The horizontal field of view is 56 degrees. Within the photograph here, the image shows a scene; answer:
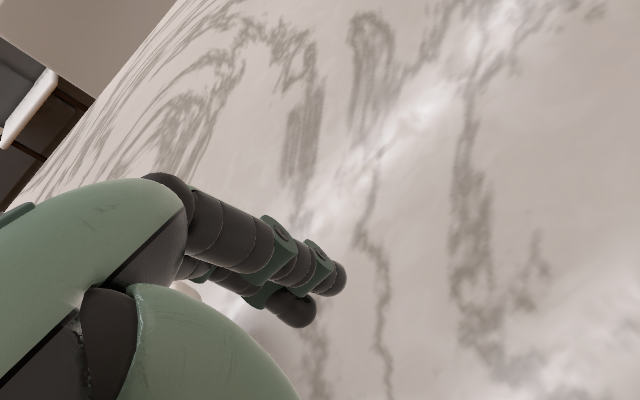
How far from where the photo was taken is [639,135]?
253mm

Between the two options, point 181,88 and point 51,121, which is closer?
point 181,88

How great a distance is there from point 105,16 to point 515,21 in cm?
119.8

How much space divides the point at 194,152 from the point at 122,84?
35.5 centimetres

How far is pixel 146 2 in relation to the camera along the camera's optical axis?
1352mm

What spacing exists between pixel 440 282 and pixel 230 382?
0.22 meters

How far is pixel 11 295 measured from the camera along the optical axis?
6.7 centimetres

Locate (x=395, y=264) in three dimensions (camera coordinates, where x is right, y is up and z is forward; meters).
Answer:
(0.039, -0.034, 0.313)

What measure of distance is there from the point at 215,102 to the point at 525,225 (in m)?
0.39

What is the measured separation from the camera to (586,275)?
0.783ft

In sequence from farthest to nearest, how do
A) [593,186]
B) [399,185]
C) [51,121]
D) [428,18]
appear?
[51,121] > [428,18] > [399,185] > [593,186]

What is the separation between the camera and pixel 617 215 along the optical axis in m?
0.24

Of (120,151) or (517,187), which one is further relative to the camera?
(120,151)

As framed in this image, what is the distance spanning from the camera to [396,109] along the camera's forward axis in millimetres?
379

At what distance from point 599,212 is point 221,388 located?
8.46 inches

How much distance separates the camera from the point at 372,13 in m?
0.46

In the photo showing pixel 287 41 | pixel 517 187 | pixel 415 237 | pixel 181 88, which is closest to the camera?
pixel 517 187

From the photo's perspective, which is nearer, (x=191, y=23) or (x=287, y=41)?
(x=287, y=41)

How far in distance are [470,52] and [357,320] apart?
0.562 feet

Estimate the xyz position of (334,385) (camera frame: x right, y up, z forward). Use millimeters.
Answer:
(7, -93, 301)

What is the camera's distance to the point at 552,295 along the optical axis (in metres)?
0.24

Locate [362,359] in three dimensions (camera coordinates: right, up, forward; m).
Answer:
(0.021, -0.079, 0.297)

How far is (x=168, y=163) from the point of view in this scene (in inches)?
23.35
